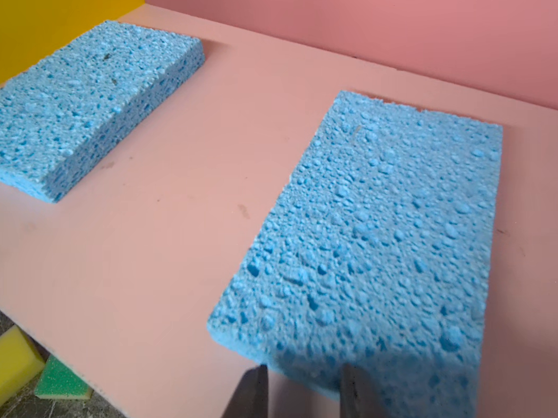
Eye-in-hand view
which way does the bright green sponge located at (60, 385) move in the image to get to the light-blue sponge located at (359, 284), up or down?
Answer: up
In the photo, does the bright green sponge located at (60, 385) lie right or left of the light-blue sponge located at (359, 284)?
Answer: left
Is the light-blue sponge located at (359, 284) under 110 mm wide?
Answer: yes
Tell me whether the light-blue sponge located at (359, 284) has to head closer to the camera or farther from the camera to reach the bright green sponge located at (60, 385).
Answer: farther
